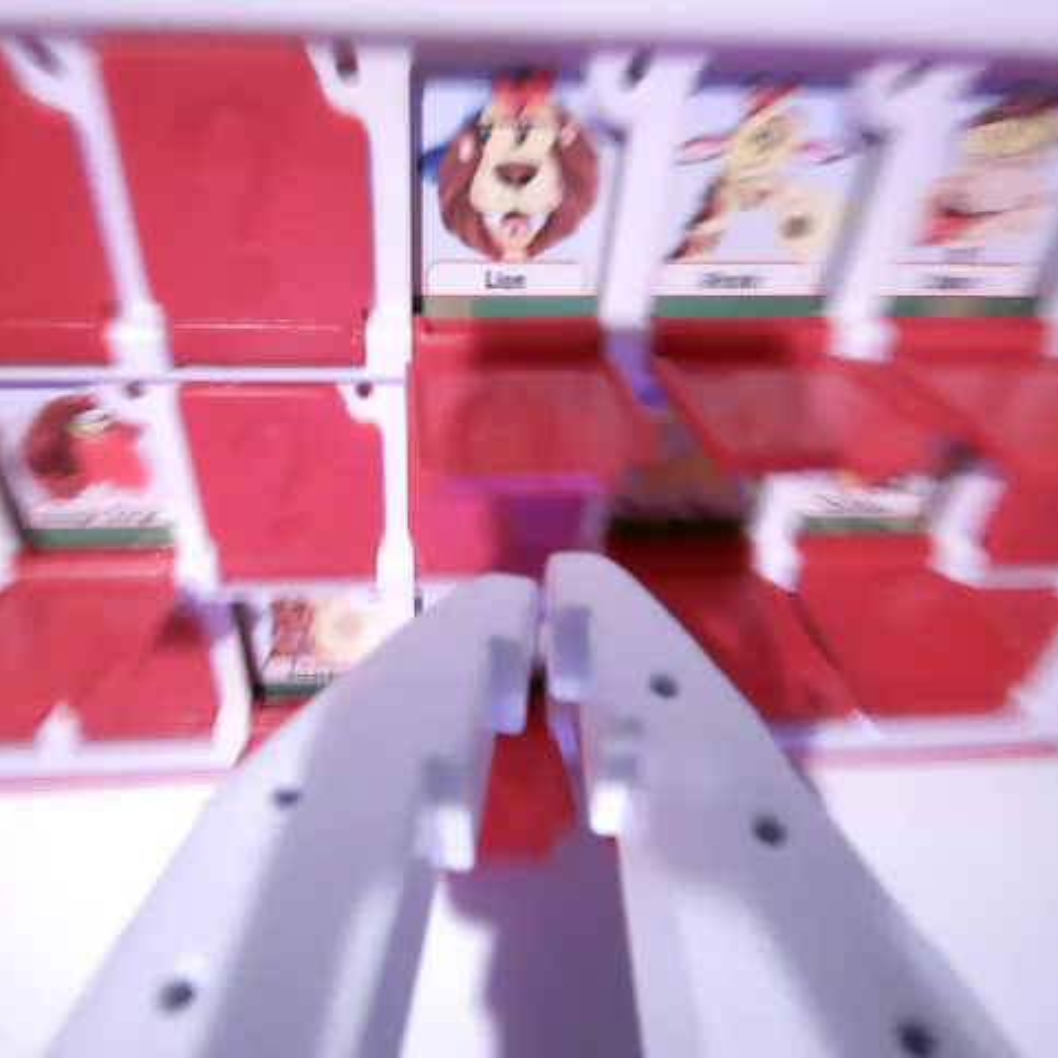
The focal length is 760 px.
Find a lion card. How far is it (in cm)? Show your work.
Pixel: (516, 170)
Edges: (516, 71), (516, 296)
Apparent size = 296 − 71 = 225 px
Real size ≈ 2.6 cm
Depth = focal length × real size ÷ apparent size = 760 × 2.6 ÷ 225 = 8.8 cm
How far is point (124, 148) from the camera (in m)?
0.084
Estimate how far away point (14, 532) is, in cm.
12.0
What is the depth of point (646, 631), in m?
0.081
